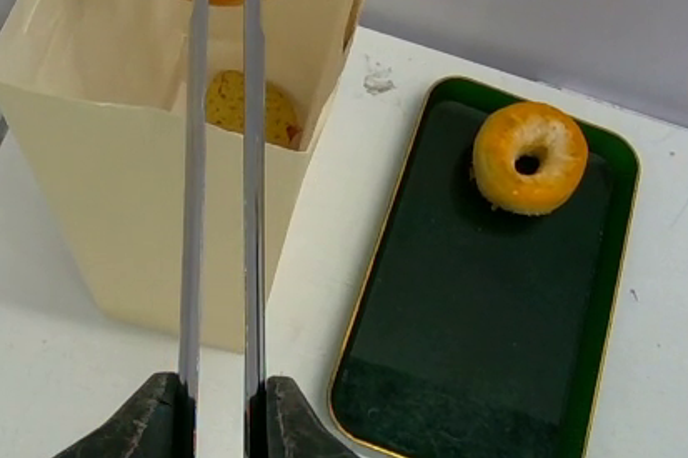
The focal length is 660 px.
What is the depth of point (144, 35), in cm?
39.3
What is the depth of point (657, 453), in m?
0.472
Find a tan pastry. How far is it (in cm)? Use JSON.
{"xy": [532, 152], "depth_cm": 51.2}
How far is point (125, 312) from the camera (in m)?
0.443
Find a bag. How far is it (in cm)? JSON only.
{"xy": [87, 57], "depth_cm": 30.7}
